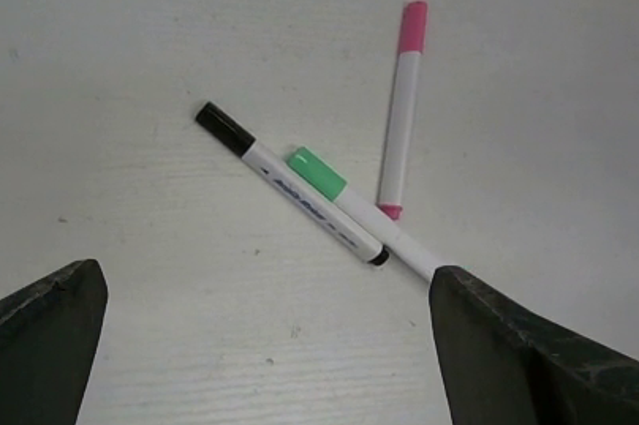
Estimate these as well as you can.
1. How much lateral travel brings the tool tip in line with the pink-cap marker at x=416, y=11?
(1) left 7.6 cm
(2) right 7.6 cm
(2) right 7.6 cm
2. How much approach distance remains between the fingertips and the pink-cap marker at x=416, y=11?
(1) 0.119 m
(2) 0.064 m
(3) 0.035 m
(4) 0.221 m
(4) 0.221 m
